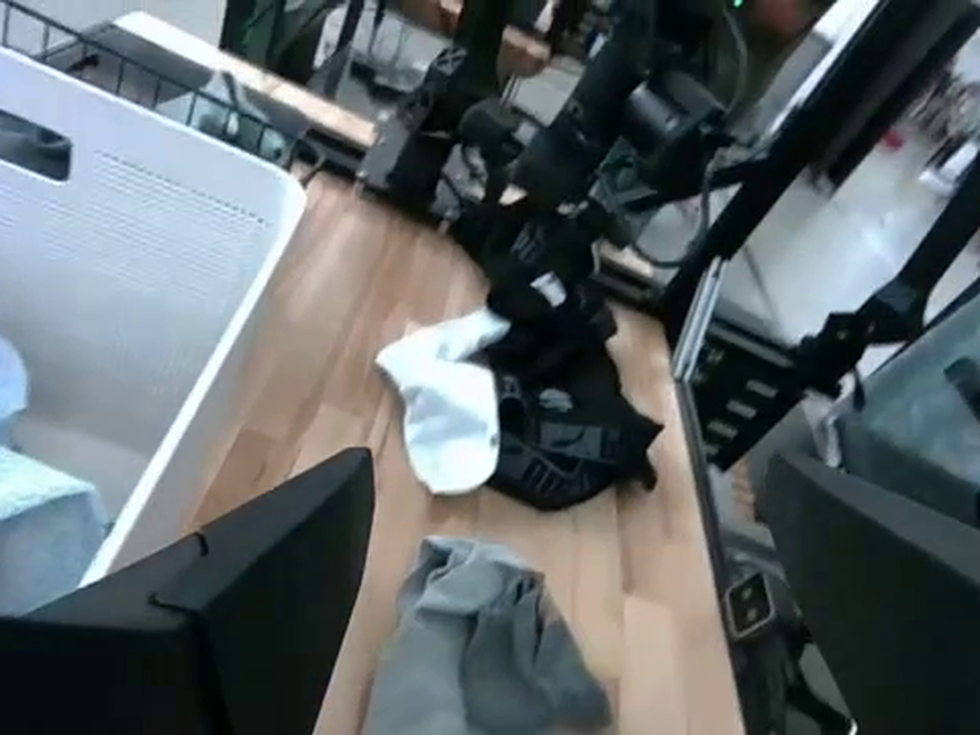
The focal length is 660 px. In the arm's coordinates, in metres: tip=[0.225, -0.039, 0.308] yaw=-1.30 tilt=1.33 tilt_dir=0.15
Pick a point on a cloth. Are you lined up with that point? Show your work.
Cloth: pixel (482, 672)
Spot straight below the gripper: below the image
Error right in the image: about 0.109 m
Error up in the image: about 0.135 m
Image right, in the arm's axes = (cos(yaw), sin(yaw)) = (cos(-1.30), sin(-1.30)) = (0.267, -0.964)
Image up, in the arm's axes = (-sin(yaw), cos(yaw)) = (0.964, 0.267)
Move = error right * image right + error up * image up = 0.109 * (0.267, -0.964) + 0.135 * (0.964, 0.267) = (0.159, -0.069) m
New position = tip + move = (0.225, -0.039) + (0.159, -0.069) = (0.384, -0.108) m
Distance to move = sqrt(0.159^2 + (-0.069)^2) = 0.173 m
Lined up (within 0.02 m)? 0.173 >= 0.02, so no
